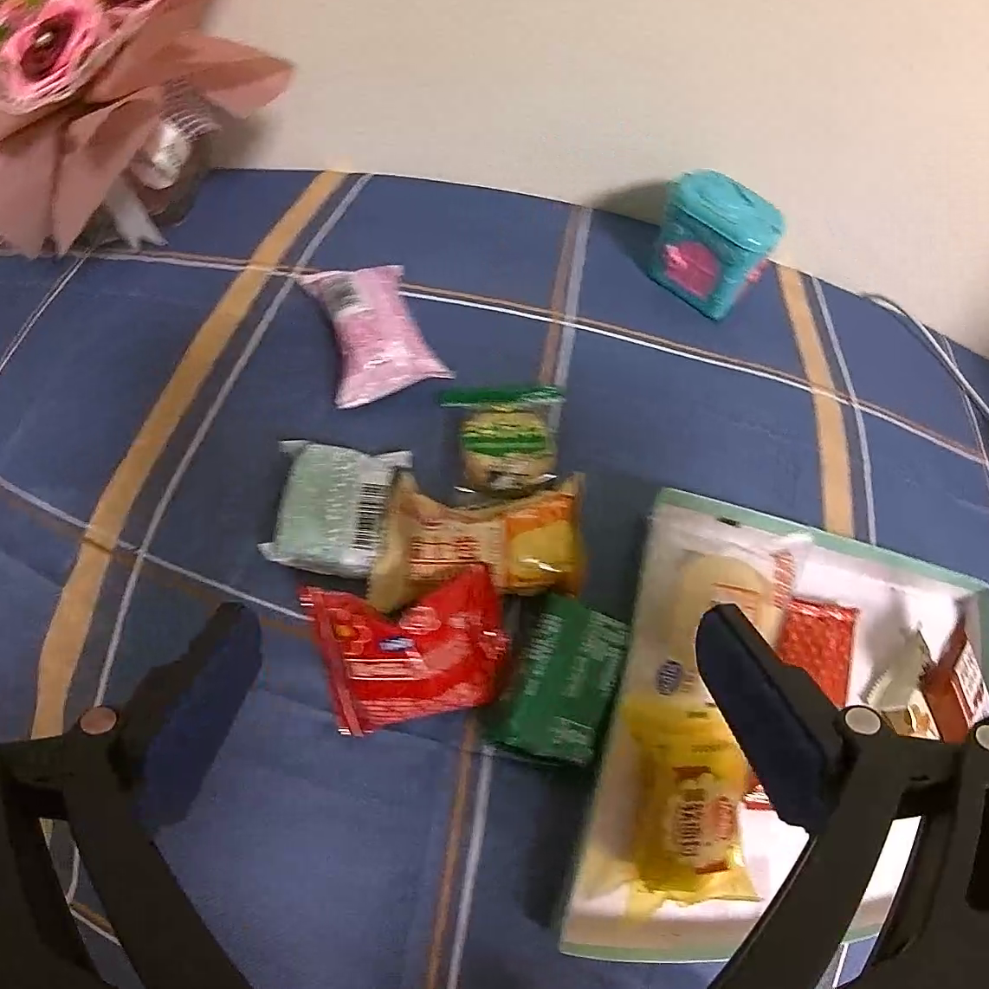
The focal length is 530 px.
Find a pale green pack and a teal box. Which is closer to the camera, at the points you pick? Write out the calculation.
Pale green pack: at (327, 518), depth ~ 24.6 cm
Teal box: at (717, 249), depth ~ 32.4 cm
Compare the depths: 24.6 < 32.4
Closer to the camera: pale green pack
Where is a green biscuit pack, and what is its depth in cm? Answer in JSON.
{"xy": [509, 440], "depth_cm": 27.8}
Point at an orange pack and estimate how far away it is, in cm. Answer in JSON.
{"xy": [479, 548], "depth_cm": 22.9}
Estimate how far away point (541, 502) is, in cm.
24.5
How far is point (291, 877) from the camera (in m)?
0.177
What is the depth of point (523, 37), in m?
0.315
